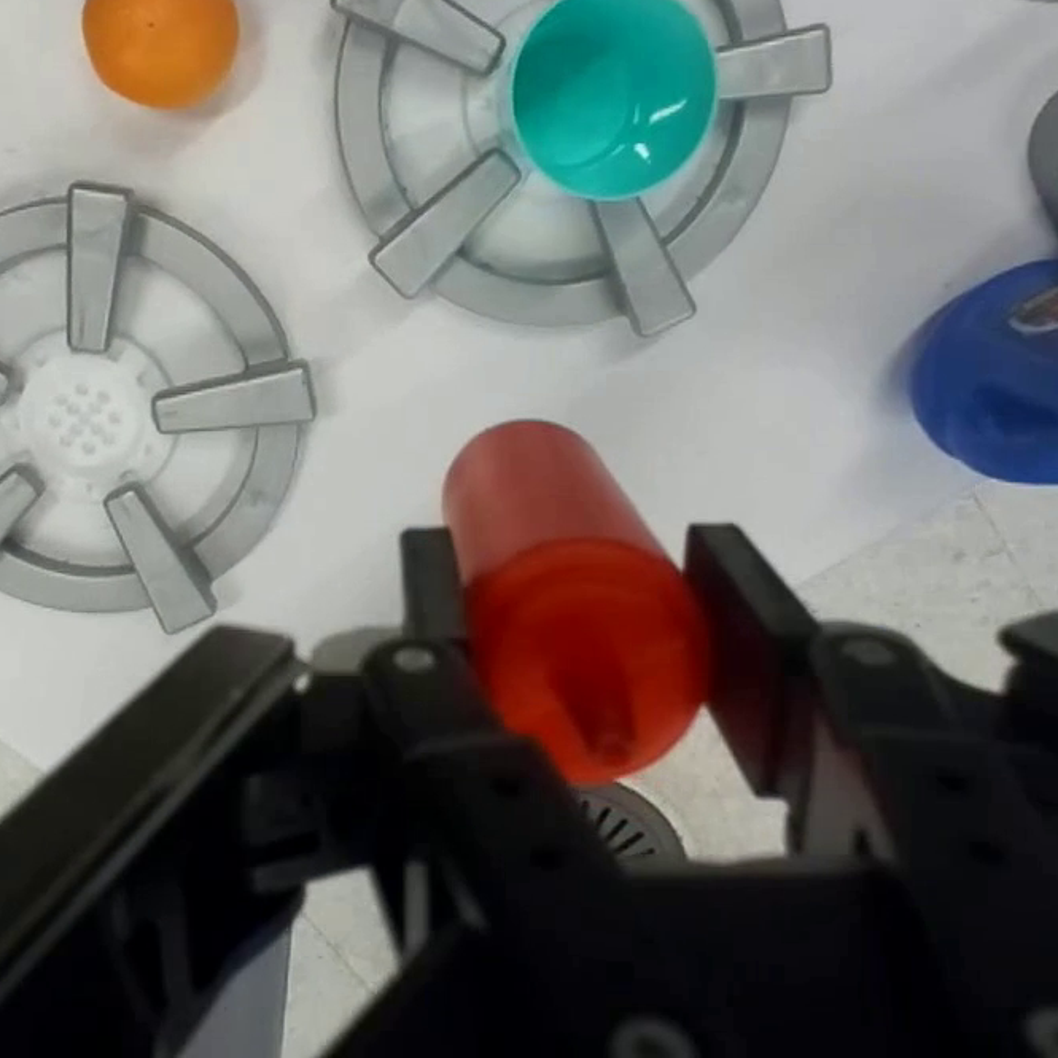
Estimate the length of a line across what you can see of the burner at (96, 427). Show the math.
Actual size: about 12.6 cm
Opposite edges: (33, 203), (146, 604)
Size in pixels = sqrt((146 - 33)^2 + (604 - 203)^2) = 417 px
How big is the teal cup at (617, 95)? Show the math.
Actual size: about 4.8 cm
Opposite edges: (539, 17), (684, 162)
Size in pixels = sqrt((684 - 539)^2 + (162 - 17)^2) = 205 px
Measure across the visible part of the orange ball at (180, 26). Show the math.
Actual size: about 4.1 cm
Opposite edges: (83, 26), (237, 26)
Size in pixels = 237 - 83 = 154 px
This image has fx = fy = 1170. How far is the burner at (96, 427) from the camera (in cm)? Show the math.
Depth = focal length * actual size / size in pixels = 1170 * 12.6 / 417 = 35.4 cm
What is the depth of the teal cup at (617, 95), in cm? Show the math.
Depth = focal length * actual size / size in pixels = 1170 * 4.8 / 205 = 27.4 cm
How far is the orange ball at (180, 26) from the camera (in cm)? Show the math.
Depth = focal length * actual size / size in pixels = 1170 * 4.1 / 154 = 31.1 cm
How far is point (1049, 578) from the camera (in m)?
0.86
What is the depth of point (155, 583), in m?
0.36
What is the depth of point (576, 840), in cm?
9.1
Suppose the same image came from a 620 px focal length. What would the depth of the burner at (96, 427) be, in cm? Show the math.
Depth = focal length * actual size / size in pixels = 620 * 12.6 / 417 = 18.7 cm
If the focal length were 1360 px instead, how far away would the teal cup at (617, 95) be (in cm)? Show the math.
Depth = focal length * actual size / size in pixels = 1360 * 4.8 / 205 = 31.8 cm
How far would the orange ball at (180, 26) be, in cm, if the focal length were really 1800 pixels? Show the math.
Depth = focal length * actual size / size in pixels = 1800 * 4.1 / 154 = 47.9 cm
